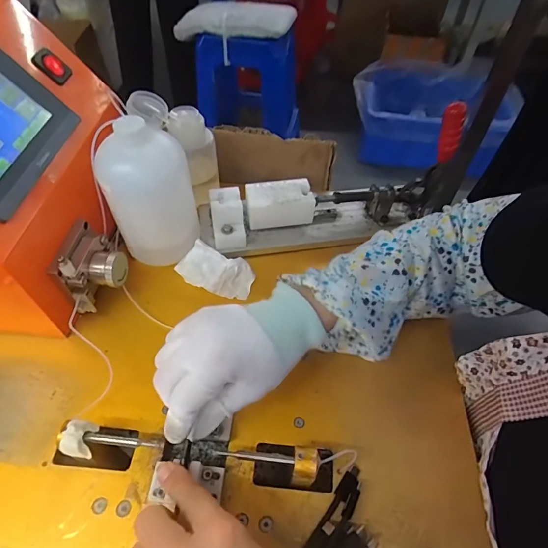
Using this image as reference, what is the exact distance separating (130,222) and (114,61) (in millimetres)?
1677

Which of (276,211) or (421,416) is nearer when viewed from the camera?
(421,416)

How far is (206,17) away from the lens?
1.21 meters

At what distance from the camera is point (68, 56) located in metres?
0.38

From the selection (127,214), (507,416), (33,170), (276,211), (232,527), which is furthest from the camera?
(276,211)

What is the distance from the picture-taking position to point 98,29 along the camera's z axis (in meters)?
1.63

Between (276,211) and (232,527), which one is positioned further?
(276,211)

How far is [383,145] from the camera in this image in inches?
59.51

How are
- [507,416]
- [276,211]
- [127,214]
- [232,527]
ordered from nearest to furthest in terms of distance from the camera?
[232,527]
[507,416]
[127,214]
[276,211]

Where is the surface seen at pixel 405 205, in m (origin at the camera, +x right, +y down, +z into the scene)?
(0.158, -0.083, 0.455)

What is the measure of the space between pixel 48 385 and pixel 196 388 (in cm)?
16.8

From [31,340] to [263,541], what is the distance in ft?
0.87

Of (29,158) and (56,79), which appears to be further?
(56,79)

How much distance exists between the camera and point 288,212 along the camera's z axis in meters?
0.41

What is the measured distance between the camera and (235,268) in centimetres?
38.6

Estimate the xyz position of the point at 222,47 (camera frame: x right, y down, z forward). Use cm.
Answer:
(-16.9, -73.7, 123.5)

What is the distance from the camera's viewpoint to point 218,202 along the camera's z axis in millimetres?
392

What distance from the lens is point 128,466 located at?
29.0 centimetres

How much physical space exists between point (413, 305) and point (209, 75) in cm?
136.3

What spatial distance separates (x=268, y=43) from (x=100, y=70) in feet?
3.64

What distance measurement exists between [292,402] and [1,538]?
22.4 cm

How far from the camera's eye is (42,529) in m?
0.27

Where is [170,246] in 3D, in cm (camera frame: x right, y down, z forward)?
(-10.4, -2.8, 38.2)
